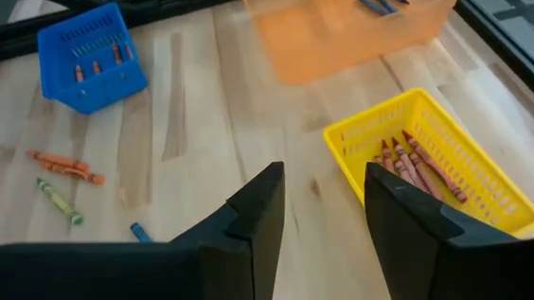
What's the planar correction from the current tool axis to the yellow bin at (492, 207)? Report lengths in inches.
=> It's 6.1 inches right and 4.0 inches down.
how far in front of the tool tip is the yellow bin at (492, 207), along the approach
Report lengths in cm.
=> Close to 12.6 centimeters.
